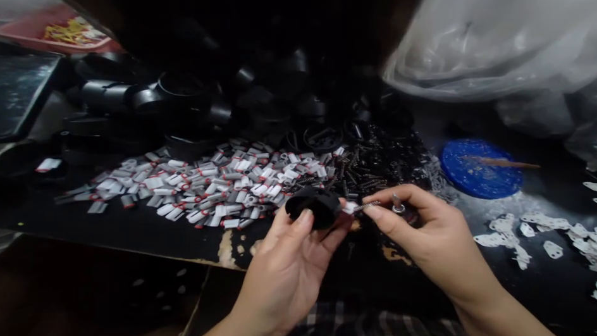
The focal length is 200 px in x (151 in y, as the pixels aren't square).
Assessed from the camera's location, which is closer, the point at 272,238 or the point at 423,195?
the point at 423,195

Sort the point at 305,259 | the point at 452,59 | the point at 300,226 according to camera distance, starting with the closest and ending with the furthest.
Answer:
the point at 300,226 < the point at 305,259 < the point at 452,59

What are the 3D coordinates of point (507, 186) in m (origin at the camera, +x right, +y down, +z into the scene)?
(0.316, 0.041, 0.269)

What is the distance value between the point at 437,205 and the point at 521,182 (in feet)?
0.826

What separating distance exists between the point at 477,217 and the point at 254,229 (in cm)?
29.0

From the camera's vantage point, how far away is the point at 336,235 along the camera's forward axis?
0.220 meters

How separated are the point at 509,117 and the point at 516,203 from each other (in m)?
0.213

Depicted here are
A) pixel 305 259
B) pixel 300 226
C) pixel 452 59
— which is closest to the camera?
pixel 300 226

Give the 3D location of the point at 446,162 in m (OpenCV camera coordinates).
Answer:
(0.227, -0.010, 0.282)

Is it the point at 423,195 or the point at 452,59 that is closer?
the point at 423,195

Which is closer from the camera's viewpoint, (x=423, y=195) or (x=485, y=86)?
(x=423, y=195)

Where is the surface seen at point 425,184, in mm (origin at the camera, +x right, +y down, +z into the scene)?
(176, 33, 267)

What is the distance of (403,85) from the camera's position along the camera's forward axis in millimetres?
279

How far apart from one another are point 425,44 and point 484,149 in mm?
244

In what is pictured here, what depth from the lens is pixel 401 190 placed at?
0.573ft

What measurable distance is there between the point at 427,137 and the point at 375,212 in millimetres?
238

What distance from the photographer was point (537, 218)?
24.7 cm

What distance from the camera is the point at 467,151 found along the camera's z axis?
0.954 feet

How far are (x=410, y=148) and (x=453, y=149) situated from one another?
8.2 cm

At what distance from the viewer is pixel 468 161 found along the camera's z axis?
0.267 m

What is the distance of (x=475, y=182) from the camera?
0.267 m

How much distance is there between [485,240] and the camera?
24.2 centimetres

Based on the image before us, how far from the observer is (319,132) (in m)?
0.256
